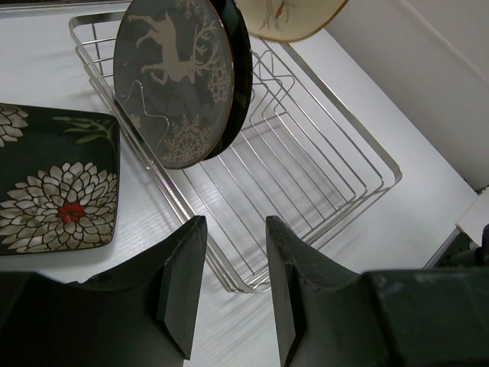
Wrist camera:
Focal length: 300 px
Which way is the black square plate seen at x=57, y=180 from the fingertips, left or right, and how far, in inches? left by 9.0
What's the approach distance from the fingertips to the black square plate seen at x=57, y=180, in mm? 158
